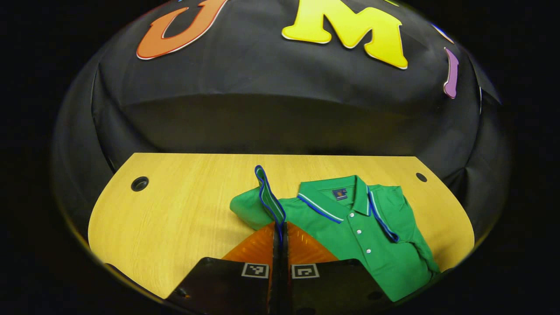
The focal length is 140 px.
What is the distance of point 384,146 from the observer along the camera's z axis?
1.444ft

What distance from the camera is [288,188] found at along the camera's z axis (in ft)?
0.897

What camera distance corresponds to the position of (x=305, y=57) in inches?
8.54

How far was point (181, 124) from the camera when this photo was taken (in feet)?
0.928

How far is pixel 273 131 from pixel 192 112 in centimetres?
21.5

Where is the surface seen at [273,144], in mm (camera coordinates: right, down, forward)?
(-18, -45, 373)

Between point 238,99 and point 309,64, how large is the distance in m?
0.180

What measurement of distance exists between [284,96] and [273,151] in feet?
0.574

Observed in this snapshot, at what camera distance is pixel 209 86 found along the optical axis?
235mm

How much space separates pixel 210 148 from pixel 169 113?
0.545 feet

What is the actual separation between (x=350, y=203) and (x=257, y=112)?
0.959 feet

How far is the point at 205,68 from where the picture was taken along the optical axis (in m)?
0.200

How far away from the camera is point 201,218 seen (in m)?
0.188

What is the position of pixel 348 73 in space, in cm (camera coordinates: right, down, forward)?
(16.6, -23.3, 24.4)

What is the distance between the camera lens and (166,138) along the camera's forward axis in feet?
0.977

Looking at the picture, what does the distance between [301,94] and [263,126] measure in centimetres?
12.6

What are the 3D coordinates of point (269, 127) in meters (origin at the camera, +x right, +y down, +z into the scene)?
(-0.026, -0.087, 0.337)

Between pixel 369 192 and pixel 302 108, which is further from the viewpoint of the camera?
pixel 302 108

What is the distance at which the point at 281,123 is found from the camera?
0.332 meters

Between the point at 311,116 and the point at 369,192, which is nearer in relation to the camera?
the point at 369,192
